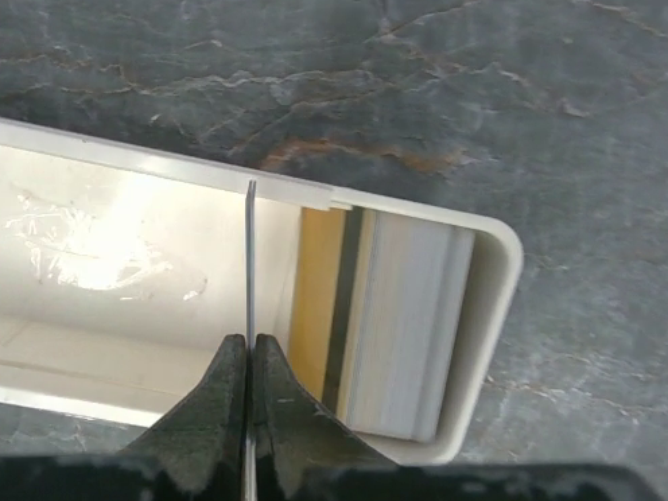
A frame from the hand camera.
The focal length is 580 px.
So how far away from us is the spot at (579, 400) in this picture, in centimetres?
29.5cm
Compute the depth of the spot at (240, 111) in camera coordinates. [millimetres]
238mm
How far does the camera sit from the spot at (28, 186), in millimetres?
226mm
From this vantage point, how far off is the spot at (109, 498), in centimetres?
3.1cm
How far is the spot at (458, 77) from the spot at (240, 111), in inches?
3.6in
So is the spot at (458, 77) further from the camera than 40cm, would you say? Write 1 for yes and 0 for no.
0
